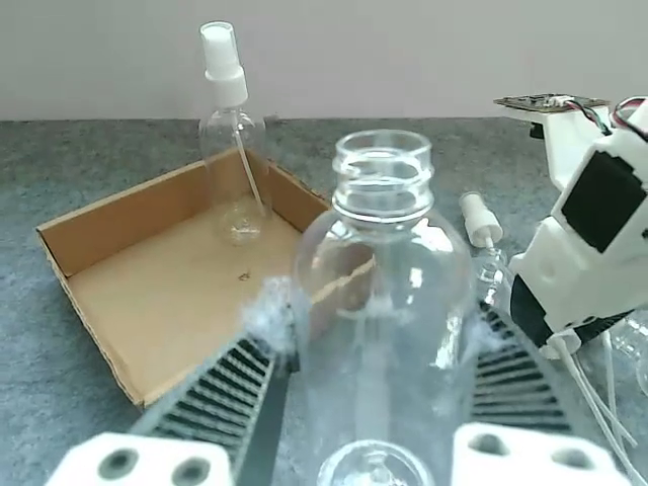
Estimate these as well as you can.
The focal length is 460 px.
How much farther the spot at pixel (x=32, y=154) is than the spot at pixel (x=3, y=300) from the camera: 12 cm.
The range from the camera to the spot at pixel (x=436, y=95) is 45 cm.
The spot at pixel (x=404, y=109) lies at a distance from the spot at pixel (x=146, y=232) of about 28 cm.
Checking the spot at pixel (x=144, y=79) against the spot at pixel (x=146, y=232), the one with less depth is the spot at pixel (x=146, y=232).
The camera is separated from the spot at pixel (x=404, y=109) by 46 cm.
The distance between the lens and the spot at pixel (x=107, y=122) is 46 cm.
